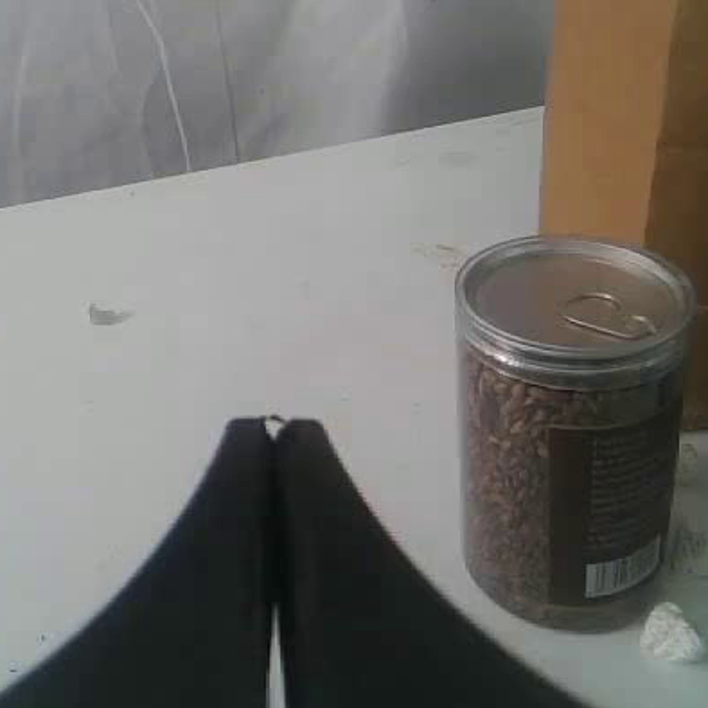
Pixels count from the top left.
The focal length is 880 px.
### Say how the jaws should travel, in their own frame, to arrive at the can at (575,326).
right by 93 mm, then down by 45 mm, then forward by 143 mm

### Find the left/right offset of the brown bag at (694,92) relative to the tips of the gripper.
right by 143 mm

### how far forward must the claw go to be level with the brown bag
199 mm

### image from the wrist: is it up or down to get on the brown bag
up

